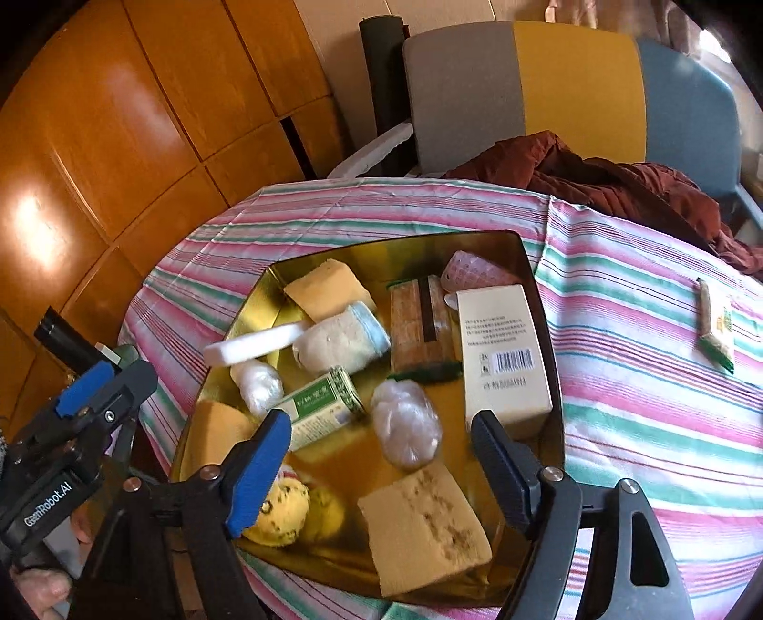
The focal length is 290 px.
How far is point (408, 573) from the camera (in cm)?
10.9
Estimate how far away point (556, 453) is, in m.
0.128
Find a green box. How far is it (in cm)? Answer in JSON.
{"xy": [324, 408], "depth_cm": 19.8}
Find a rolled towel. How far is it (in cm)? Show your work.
Location: (341, 339)
Endpoints: (303, 367), (379, 323)
Size in the image = sqrt((379 - 303)**2 + (367 - 323)**2) = 88 px
True size ~ 7.1 cm
Depth = focal length * true size / size in the image = 290 * 7.1 / 88 = 23.4 cm
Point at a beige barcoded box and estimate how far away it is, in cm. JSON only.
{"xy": [503, 348], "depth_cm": 16.5}
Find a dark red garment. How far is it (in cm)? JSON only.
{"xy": [596, 181], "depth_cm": 34.9}
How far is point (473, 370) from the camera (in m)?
0.163
